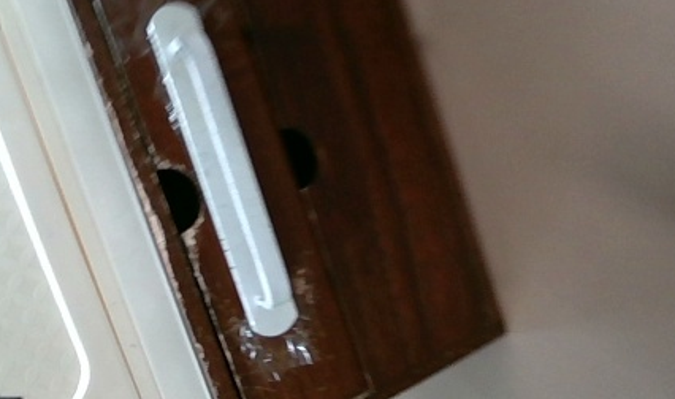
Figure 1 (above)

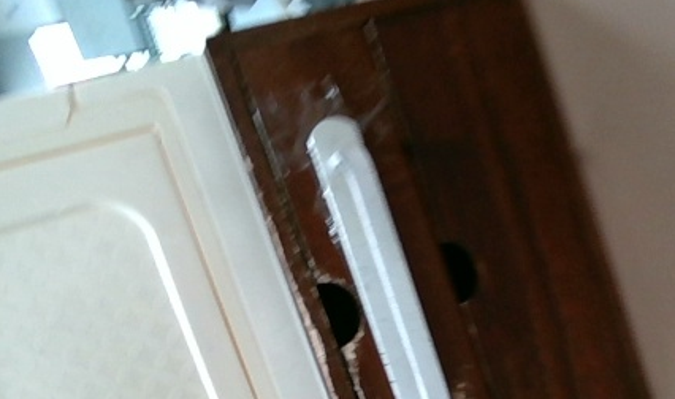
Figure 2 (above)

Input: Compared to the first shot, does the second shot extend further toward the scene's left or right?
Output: Left.
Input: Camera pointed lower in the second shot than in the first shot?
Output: No.
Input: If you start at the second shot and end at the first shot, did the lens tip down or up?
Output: Down.
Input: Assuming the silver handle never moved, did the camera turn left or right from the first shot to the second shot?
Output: Left.
